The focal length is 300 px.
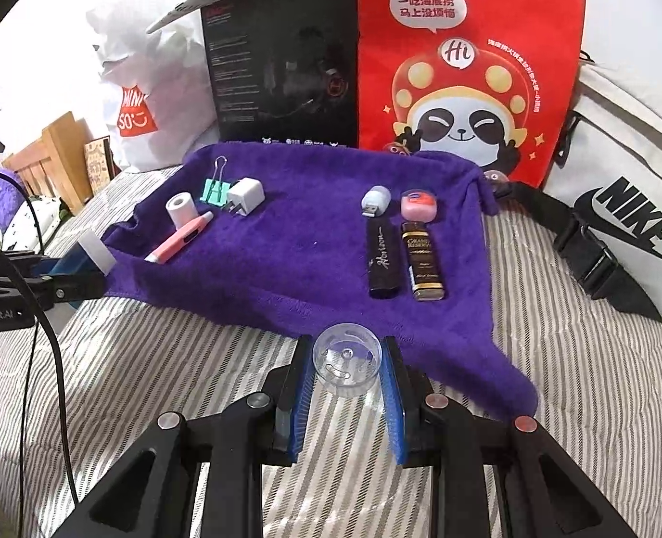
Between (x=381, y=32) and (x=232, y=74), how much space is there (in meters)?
0.201

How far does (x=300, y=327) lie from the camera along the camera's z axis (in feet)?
0.586

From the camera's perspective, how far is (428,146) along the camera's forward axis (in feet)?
0.946

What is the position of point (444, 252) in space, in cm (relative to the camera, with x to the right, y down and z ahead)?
(9.6, -1.4, 23.7)

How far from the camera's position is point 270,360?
18.8 centimetres

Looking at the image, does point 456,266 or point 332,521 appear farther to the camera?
point 456,266

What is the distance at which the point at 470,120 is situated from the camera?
25.1 centimetres

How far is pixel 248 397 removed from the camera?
3.12 inches

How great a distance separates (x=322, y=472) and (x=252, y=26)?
1.405 ft

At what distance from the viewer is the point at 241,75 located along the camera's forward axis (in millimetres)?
310

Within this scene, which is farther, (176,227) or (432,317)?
(176,227)

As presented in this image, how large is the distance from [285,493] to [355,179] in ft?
0.954

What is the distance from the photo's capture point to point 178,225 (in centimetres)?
27.4

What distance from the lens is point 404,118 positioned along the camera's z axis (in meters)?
0.279

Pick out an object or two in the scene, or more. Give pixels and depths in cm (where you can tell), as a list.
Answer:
- small clear cap (347, 358)
- pink tin (419, 204): 25.4 cm
- gold-and-black tube (425, 262): 21.8 cm
- black tube (383, 258): 22.2 cm
- USB plug (374, 200): 26.2 cm

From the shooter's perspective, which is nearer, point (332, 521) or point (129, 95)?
point (332, 521)

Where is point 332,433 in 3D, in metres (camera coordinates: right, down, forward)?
(0.000, 0.096, 0.154)

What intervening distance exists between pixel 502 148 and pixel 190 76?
40.5 centimetres
